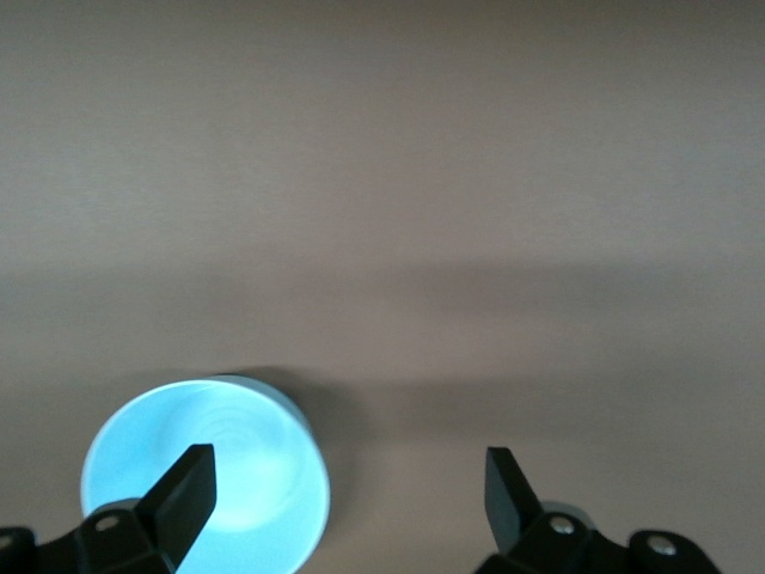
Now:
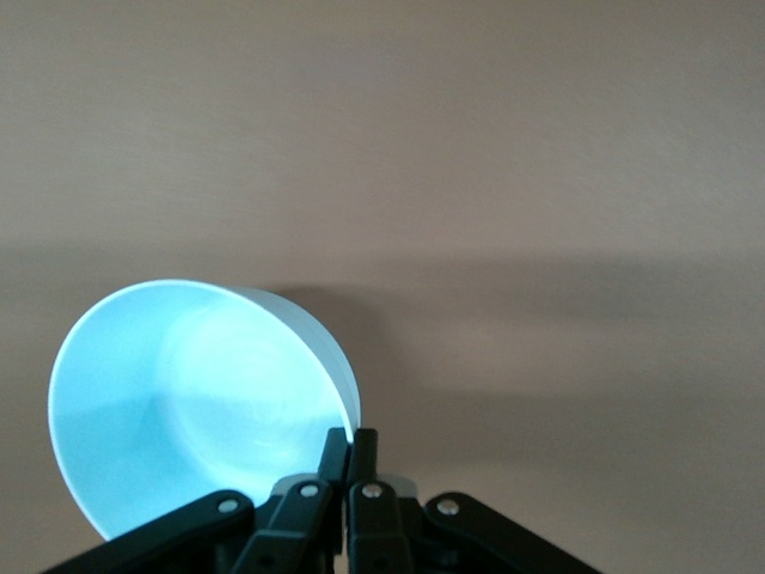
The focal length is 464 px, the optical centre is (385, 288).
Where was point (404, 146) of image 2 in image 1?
[295, 235]
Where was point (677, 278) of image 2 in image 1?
[530, 330]
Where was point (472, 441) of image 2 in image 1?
[373, 477]
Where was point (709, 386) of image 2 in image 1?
[565, 417]
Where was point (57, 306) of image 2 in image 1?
[4, 385]
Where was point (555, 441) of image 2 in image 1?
[442, 472]
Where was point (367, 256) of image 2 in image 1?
[271, 327]
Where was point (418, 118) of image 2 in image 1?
[306, 213]
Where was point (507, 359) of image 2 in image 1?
[396, 405]
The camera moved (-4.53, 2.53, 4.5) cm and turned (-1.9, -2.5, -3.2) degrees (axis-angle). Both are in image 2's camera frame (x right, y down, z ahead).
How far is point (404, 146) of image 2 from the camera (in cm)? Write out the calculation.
In image 1: (295, 235)
Lens distortion: small
With the camera's turn undone = (295, 235) rotated by (1.9, 2.5, 3.2) degrees = (319, 215)
Shift in x = 319 - 404 = -85 px
Pixels from centre = 319 - 385 = -66 px
Depth = (focal length * move right - pixels from centre * move ahead) / shift = (464 * (-4.53) - (-66) * 4.5) / (-85) = (-2101.92 - (-297)) / (-85) = -1804.92 / (-85) = 21.2 cm
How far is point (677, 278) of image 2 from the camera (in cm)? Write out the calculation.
In image 1: (530, 330)
Lens distortion: small
With the camera's turn undone = (530, 330) rotated by (1.9, 2.5, 3.2) degrees = (550, 324)
Shift in x = 550 - 677 = -127 px
Pixels from centre = 550 - 385 = 165 px
Depth = (focal length * move right - pixels from centre * move ahead) / shift = (464 * (-4.53) - 165 * 4.5) / (-127) = (-2101.92 - 742.5) / (-127) = -2844.42 / (-127) = 22.4 cm
